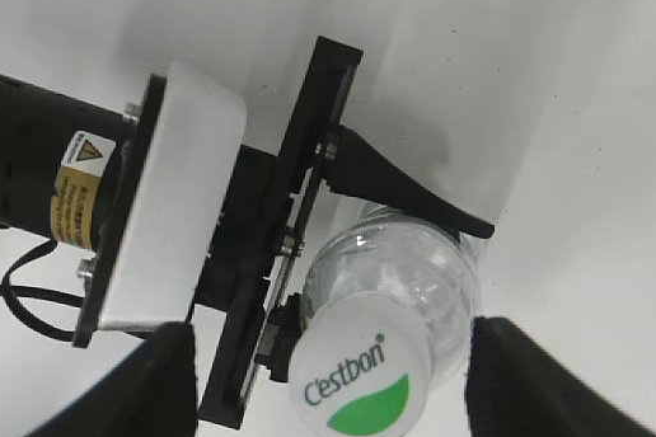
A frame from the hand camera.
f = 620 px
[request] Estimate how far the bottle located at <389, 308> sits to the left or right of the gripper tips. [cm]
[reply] right by 1.3 cm
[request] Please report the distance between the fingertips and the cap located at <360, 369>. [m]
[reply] 0.018 m
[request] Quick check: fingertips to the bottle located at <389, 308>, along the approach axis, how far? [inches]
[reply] 1.0 in
